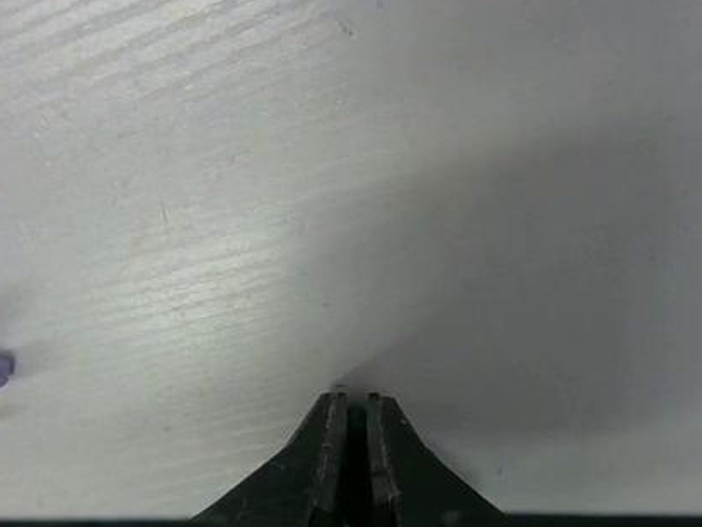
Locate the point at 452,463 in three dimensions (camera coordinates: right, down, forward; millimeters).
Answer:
(23, 45, 150)

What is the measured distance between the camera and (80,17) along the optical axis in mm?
120

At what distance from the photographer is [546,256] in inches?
5.17

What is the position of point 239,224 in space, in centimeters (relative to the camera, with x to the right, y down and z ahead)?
(-2.2, -0.7, 13.2)

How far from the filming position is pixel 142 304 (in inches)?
5.48

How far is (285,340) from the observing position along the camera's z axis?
0.462 ft

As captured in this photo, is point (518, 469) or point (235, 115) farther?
point (518, 469)

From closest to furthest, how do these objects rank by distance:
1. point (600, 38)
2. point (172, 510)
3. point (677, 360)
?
point (600, 38) → point (677, 360) → point (172, 510)

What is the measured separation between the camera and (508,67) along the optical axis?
0.392ft

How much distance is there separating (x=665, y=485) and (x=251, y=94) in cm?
12.4

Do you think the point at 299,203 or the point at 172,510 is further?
the point at 172,510

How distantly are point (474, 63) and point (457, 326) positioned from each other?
2.01 inches

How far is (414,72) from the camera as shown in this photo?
0.12 metres

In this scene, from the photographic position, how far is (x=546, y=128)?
123 mm

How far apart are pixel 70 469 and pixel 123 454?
0.048 feet

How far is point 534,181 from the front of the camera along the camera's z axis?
12.6 cm

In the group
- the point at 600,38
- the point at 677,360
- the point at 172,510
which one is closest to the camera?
the point at 600,38

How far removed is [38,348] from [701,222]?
0.14 m

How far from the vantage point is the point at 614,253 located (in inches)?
5.13

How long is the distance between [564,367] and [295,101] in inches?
3.02

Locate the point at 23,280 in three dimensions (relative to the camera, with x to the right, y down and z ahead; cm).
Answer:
(-6.8, 0.4, 13.8)

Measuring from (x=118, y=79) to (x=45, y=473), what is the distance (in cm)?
9.5

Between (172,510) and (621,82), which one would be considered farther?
(172,510)
